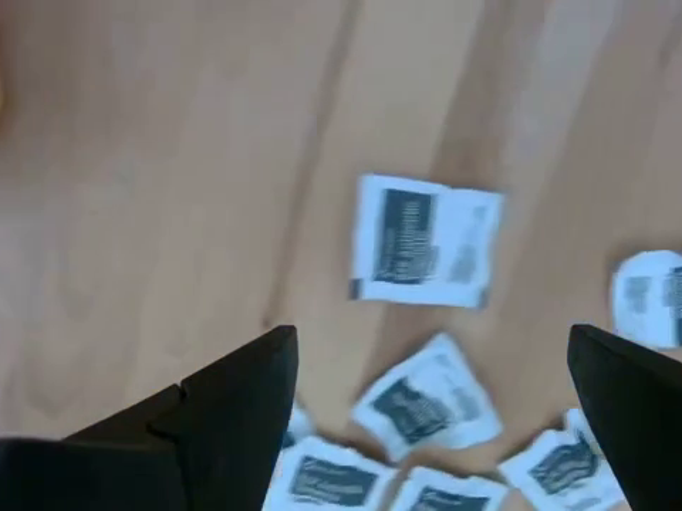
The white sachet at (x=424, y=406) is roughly 5.0 cm across.
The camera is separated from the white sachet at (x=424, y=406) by 19.5 cm.
